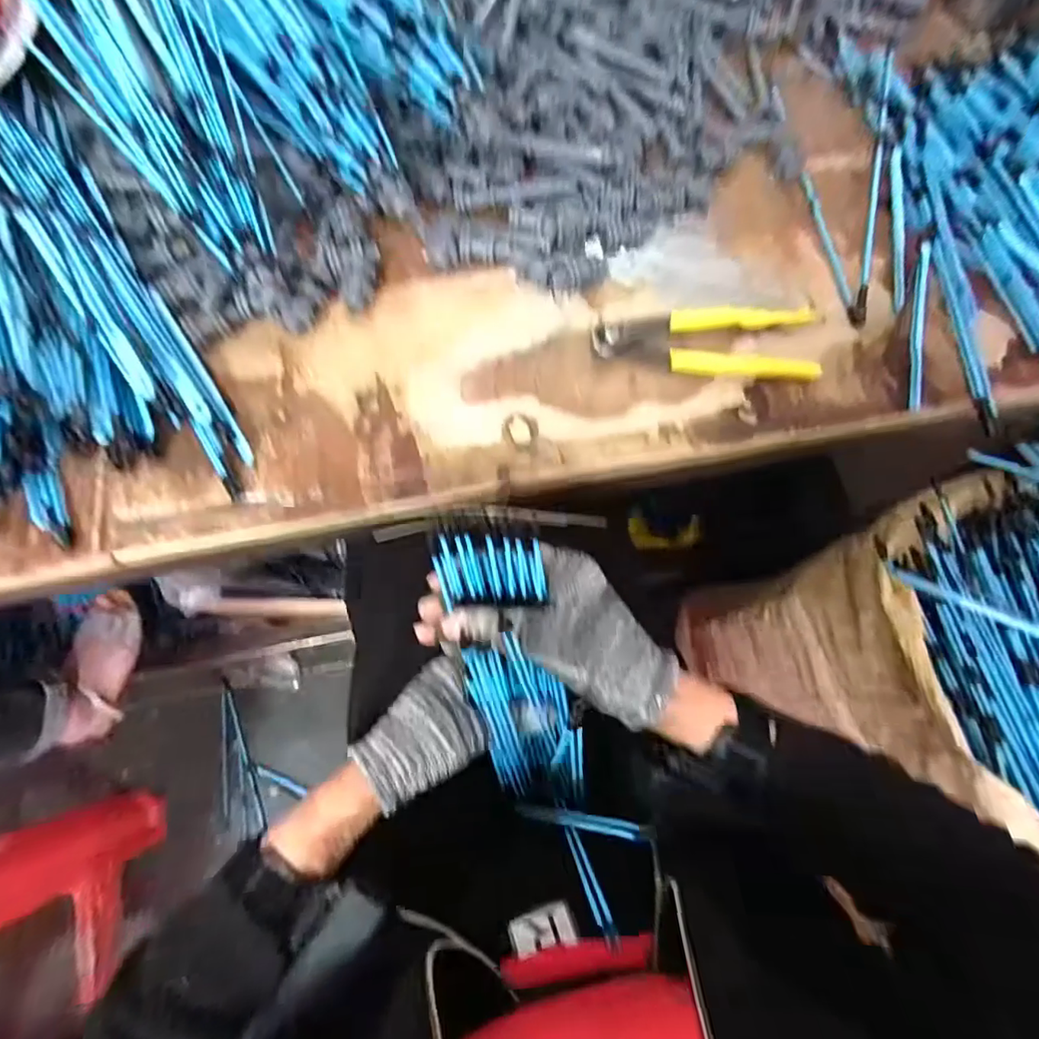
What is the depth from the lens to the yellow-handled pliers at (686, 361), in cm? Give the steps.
Edges: (599, 357), (811, 361)
Physical span parallel to the image plane ≈ 15.6 cm
Span in the image = sqrt((811 - 599)^2 + (361 - 357)^2) = 212 px
Focal length ≈ 560 px
Depth = focal length * physical span / span in the image = 560 * 15.6 / 212 = 41.2 cm
